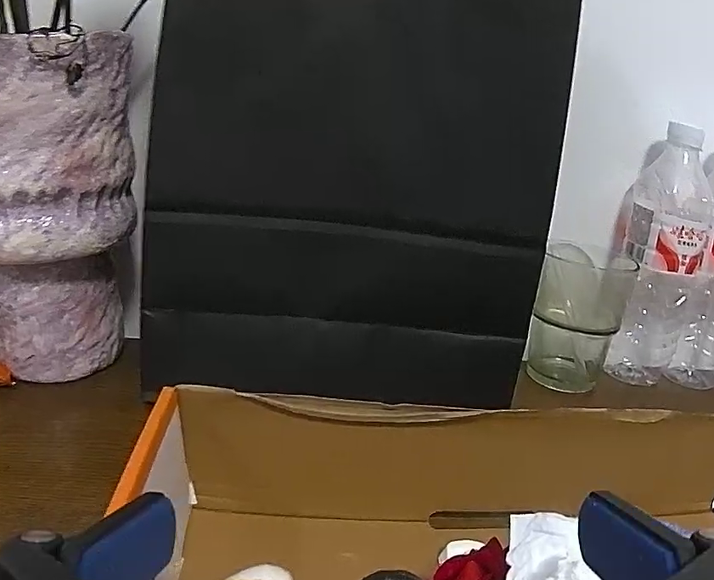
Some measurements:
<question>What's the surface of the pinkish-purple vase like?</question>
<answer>Rough and mottled, like stone</answer>
<question>Along the viewing direction, how far away is the black paper bag seen at [365, 164]? No need to be exact.</question>
<answer>Approximately 38 cm.</answer>
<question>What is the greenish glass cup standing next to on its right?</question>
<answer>It's next to clear plastic bottles with red and white labels.</answer>
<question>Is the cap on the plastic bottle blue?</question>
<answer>No, the bottle's cap is white.</answer>
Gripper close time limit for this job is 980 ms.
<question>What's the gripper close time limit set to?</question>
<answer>980 ms</answer>
